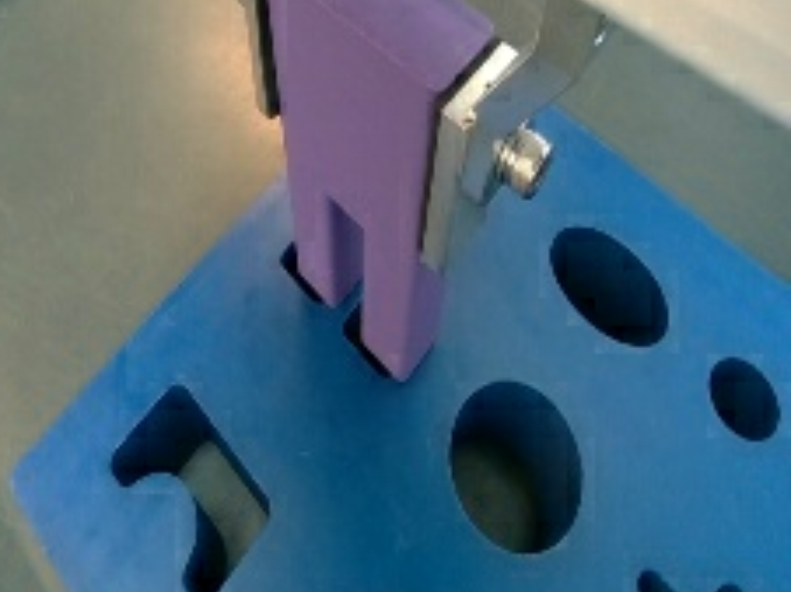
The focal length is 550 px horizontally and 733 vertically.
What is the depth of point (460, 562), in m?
0.166
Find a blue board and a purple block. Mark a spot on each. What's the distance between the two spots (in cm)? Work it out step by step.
Blue board: pixel (631, 366), depth ≈ 18.9 cm
Purple block: pixel (365, 47), depth ≈ 11.1 cm
Gap in the image plane ≈ 11.4 cm
Depth gap = 18.9 - 11.1 = 7.8 cm
Distance = √(gap in the image plane² + depth gap²) = √(11.4² + 7.8²) = 13.8 cm
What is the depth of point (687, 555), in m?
0.165
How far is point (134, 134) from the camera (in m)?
0.306
